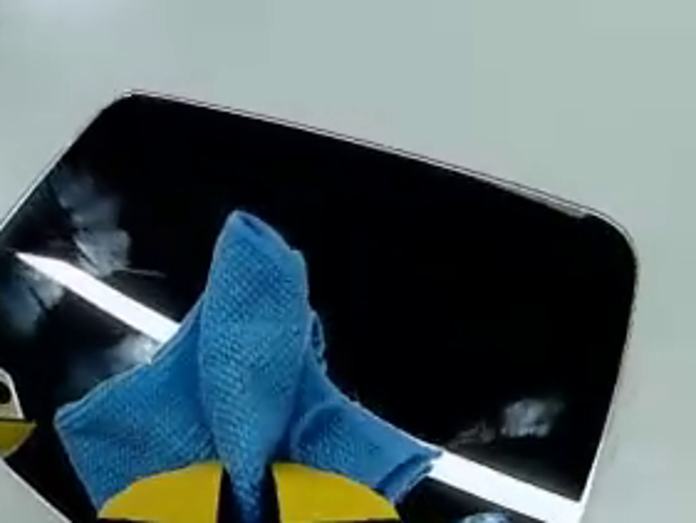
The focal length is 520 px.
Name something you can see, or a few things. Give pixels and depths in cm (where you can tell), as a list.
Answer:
- blue cleaning cloth (239, 350): 10.8 cm
- dark rectangular mirror (437, 251)

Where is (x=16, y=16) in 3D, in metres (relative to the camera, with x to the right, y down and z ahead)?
(-0.248, -0.194, 0.310)

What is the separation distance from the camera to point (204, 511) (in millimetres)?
82

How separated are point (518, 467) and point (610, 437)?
3.1cm

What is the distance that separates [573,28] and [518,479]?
216mm

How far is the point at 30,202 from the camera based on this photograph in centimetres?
19.0

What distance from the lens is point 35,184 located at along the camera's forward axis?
0.196m

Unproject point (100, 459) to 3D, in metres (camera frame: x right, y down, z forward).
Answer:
(-0.058, 0.050, 0.110)

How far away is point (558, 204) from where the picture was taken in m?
0.169

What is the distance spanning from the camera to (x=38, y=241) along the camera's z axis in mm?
177

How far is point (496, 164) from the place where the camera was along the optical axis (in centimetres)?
18.6

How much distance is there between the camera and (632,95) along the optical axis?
0.668 feet

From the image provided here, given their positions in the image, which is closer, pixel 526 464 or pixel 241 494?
pixel 241 494

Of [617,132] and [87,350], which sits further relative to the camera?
[617,132]

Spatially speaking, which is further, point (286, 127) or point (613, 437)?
point (286, 127)

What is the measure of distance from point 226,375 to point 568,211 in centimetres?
12.5

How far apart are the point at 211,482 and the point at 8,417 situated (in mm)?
95

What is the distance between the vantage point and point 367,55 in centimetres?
22.7
